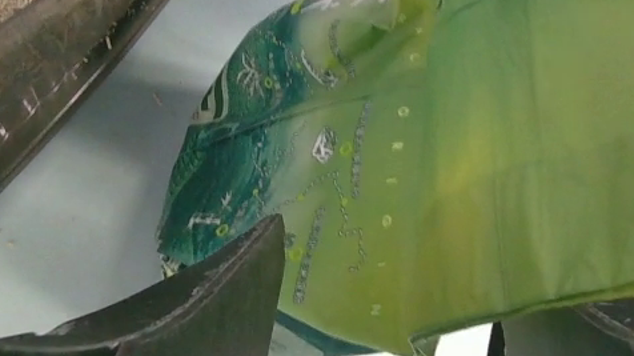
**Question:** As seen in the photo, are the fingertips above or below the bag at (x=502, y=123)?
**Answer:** below

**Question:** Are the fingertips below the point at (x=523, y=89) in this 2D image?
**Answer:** yes

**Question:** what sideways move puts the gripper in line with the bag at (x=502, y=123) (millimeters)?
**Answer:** right 26

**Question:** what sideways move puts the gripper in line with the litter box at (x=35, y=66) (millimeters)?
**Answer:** left 155

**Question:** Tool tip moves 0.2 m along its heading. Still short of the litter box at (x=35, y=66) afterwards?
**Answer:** no

